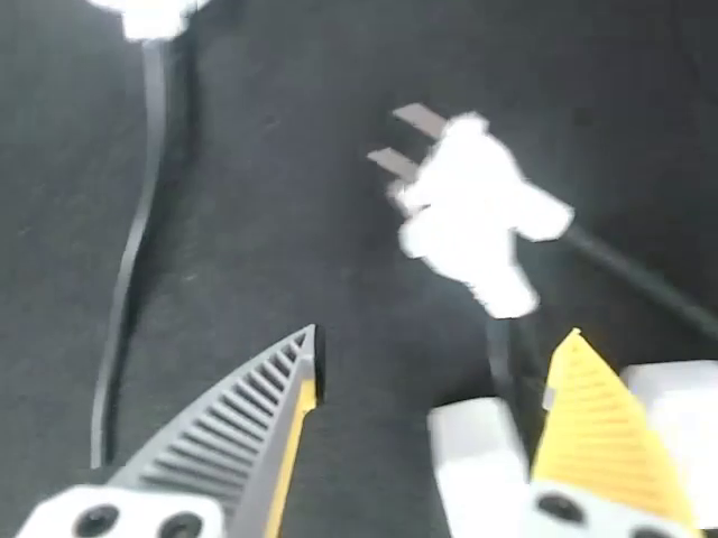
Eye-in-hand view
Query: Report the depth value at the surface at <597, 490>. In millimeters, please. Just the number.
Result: 73
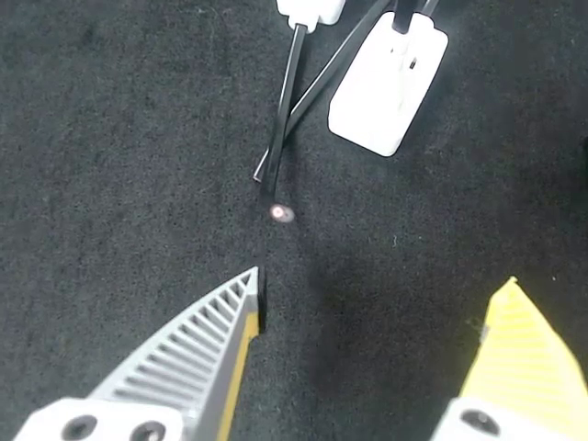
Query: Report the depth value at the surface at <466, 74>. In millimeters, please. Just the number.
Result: 172
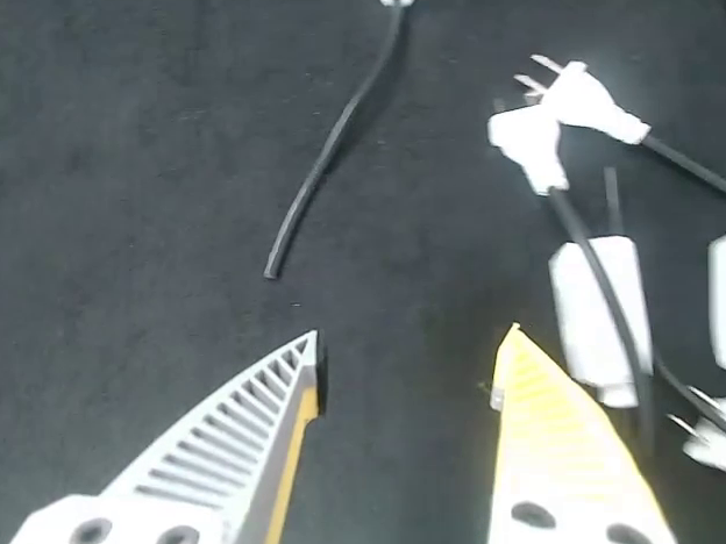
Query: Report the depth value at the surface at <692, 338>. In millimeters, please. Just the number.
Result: 198
